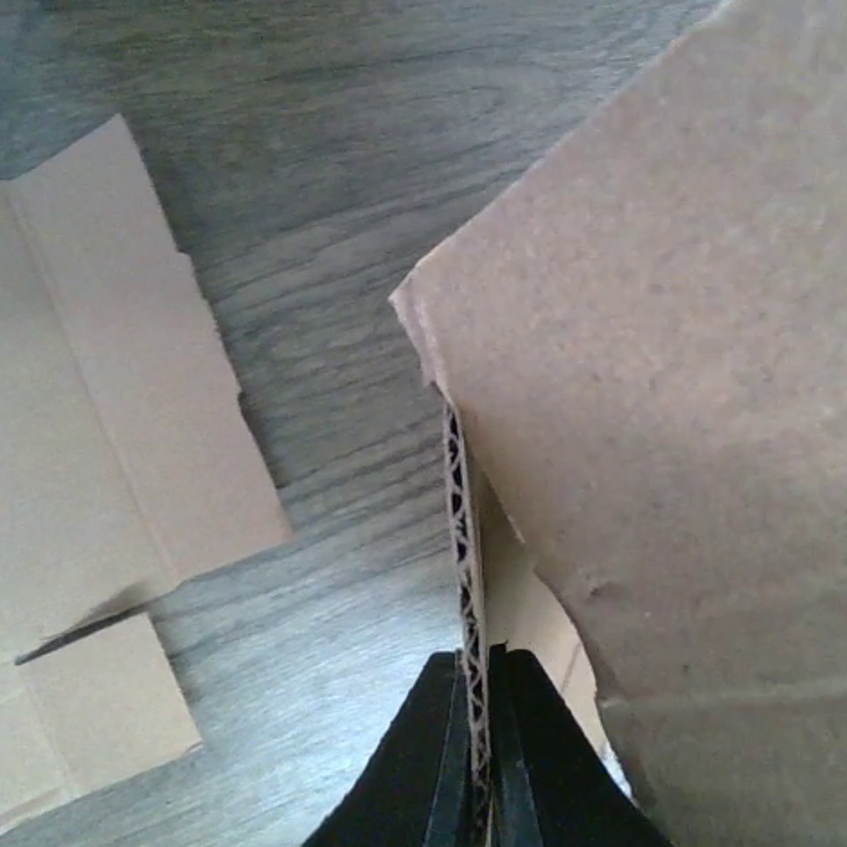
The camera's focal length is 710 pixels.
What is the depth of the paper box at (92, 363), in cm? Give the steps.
Real size ≈ 25.6 cm
Edge pixels: (92, 133), (92, 790)
Apparent size = 790 - 133 = 657 px
Depth = focal length · real size / apparent size = 710 · 25.6 / 657 = 27.7 cm
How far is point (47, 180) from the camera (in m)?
0.279
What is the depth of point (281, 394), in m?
0.308
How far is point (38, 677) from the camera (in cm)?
27.1
